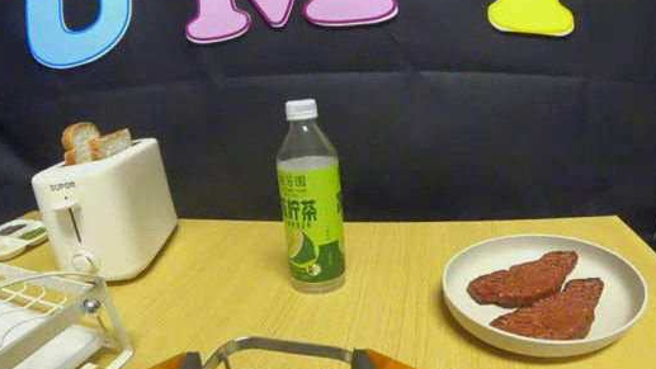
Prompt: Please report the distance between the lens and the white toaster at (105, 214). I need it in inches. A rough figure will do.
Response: It's 18 inches away.

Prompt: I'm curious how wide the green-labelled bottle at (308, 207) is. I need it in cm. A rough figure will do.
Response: 6 centimeters wide.

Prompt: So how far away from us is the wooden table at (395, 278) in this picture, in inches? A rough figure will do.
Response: Roughly 17 inches from the viewpoint.

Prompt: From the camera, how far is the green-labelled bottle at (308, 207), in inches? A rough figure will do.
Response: Roughly 15 inches from the viewpoint.

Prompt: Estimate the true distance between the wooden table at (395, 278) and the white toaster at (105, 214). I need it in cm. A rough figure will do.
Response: Looks like 34 centimeters.

